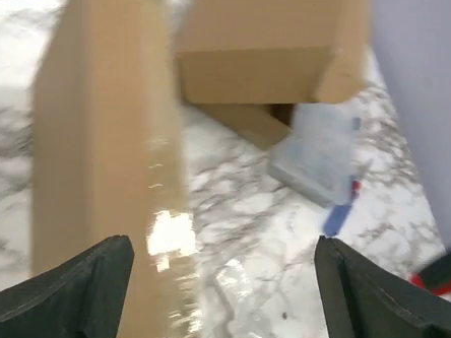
With the gripper as reference, the cardboard at (108, 170) sits to the left.
The approach depth from the fingertips to the cardboard at (108, 170) is about 8 centimetres.
